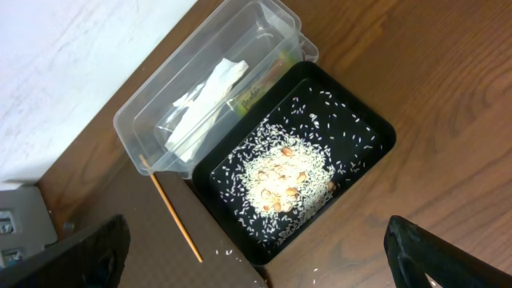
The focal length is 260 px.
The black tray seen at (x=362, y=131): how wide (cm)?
Maybe 19.1 cm.
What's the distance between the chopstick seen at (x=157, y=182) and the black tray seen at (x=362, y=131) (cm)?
Roughly 37.1 cm in a straight line.
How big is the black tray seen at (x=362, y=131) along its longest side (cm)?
I'd put the black tray seen at (x=362, y=131) at 28.8 cm.
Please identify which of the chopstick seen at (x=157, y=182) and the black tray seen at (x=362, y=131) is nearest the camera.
The black tray is the nearer one.
